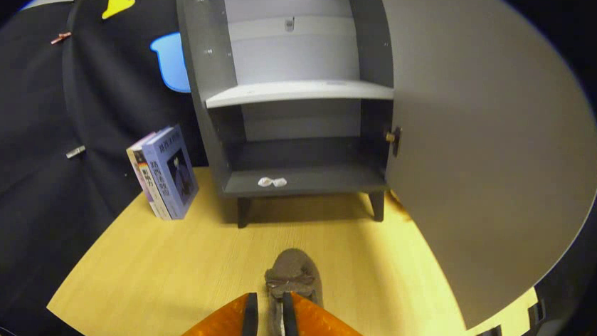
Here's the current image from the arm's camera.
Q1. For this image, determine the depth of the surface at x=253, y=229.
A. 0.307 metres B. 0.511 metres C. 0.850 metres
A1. B.

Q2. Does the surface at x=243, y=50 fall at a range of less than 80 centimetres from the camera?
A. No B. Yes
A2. B.

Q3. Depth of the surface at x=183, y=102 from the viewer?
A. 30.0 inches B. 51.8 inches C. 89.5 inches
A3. A.

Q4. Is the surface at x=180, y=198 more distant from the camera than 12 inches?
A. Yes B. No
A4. A.

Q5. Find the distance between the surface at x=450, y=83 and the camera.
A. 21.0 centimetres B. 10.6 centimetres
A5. A.

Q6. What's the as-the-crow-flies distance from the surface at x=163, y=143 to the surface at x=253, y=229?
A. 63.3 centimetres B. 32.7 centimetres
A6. B.

